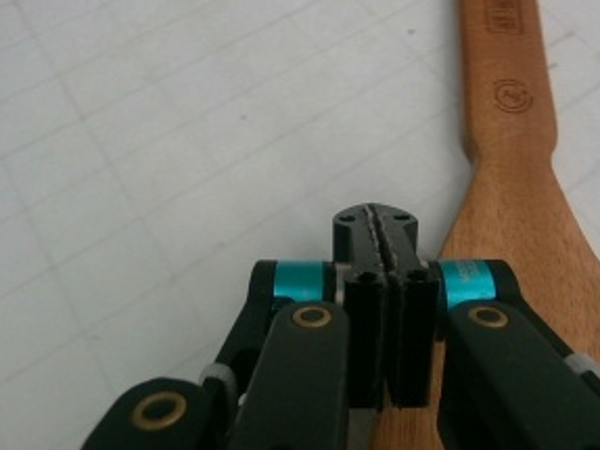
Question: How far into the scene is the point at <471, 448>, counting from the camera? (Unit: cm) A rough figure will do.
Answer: ~6 centimeters

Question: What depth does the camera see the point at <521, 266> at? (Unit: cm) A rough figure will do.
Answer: ~10 centimeters

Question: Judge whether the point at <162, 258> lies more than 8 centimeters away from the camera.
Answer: yes

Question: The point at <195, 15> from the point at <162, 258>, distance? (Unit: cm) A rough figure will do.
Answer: ~8 centimeters

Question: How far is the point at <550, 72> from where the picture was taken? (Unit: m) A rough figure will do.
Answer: ~0.13 meters

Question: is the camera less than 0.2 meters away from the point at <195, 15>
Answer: yes

